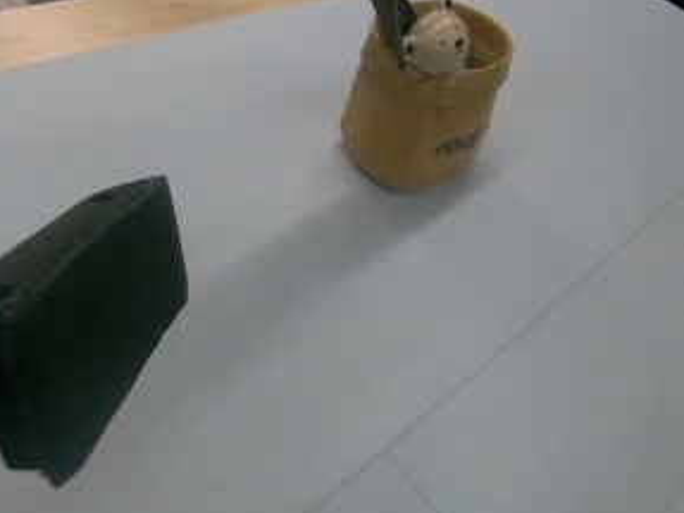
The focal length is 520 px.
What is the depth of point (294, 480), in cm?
19.1
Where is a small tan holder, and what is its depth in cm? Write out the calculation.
Pixel: (413, 120)
Edge pixels: (359, 72), (486, 118)
Size in pixels = √((486 - 359)² + (118 - 72)²) = 135 px
True size ≈ 7.2 cm
Distance = focal length × true size / size in pixels = 520 × 7.2 / 135 = 27.7 cm
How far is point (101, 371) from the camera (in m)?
0.07
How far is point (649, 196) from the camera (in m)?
0.34
